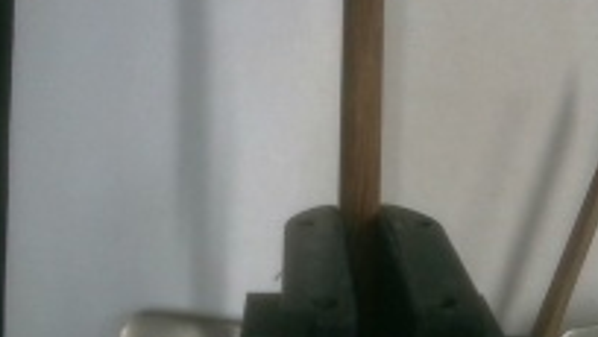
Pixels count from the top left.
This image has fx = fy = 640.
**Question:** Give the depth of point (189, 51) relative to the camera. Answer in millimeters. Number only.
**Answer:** 148

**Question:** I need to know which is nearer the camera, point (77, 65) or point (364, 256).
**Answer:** point (364, 256)

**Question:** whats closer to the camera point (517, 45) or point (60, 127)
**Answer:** point (60, 127)

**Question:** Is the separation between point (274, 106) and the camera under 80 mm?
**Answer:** No

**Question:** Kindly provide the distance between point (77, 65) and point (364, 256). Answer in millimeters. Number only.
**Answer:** 82

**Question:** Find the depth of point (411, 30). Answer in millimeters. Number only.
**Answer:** 164

